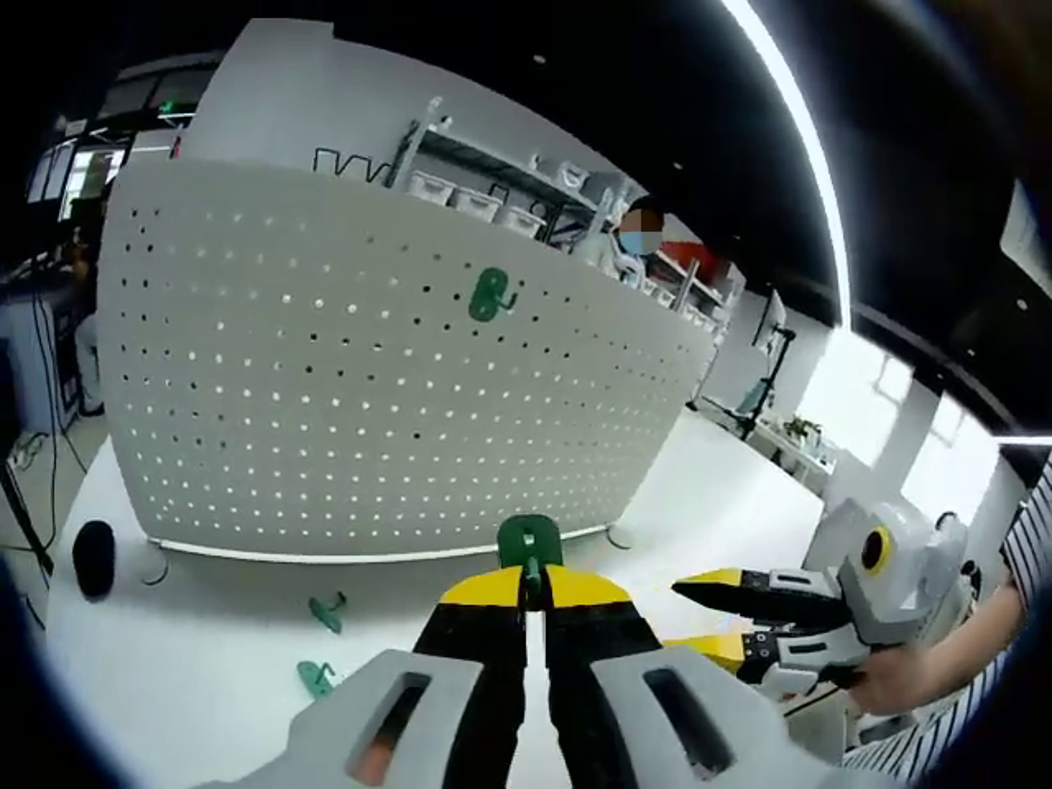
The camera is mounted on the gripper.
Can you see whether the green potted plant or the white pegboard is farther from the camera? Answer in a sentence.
The green potted plant is farther.
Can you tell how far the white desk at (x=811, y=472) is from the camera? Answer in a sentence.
I'd say 2.528 metres.
